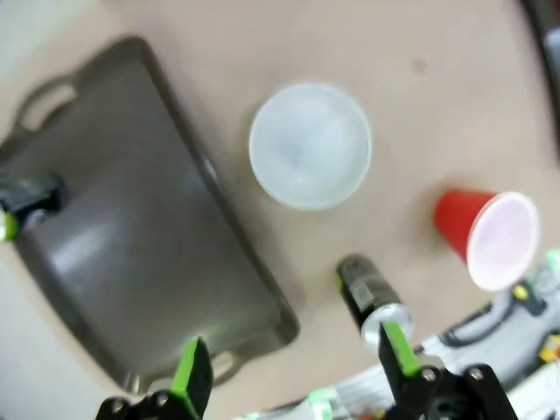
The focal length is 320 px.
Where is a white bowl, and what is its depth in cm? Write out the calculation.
Position in the image: (310, 142)
Endpoints: (310, 83), (310, 209)
Apparent size = 209 - 83 = 126 px
Real size ≈ 13.2 cm
Distance = focal length * real size / apparent size = 320 * 13.2 / 126 = 33.5 cm
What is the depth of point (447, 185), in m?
0.373
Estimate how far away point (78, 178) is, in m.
0.299
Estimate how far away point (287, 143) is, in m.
0.322
